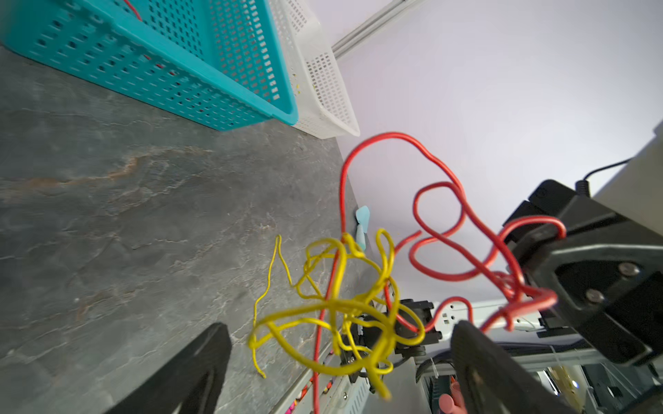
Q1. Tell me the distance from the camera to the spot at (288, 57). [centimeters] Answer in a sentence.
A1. The spot at (288, 57) has a depth from the camera of 43.0 centimeters.

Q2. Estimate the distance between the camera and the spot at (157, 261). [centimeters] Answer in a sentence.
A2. In camera coordinates, the spot at (157, 261) has a depth of 21.0 centimeters.

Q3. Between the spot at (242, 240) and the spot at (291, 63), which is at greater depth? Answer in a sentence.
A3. Of the spot at (242, 240) and the spot at (291, 63), the one with the larger depth is the spot at (291, 63).

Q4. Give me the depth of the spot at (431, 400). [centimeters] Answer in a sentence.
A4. Looking through the camera, the spot at (431, 400) is about 75.2 centimeters away.

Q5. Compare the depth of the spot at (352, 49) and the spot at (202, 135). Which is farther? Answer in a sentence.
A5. Between the spot at (352, 49) and the spot at (202, 135), the object deeper in the scene is the spot at (352, 49).

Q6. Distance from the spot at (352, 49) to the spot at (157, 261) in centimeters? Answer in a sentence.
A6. distance from the spot at (157, 261) to the spot at (352, 49) is roughly 85.1 centimeters

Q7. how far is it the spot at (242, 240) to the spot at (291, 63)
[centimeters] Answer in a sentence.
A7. The actual distance between the spot at (242, 240) and the spot at (291, 63) is close to 31.3 centimeters.

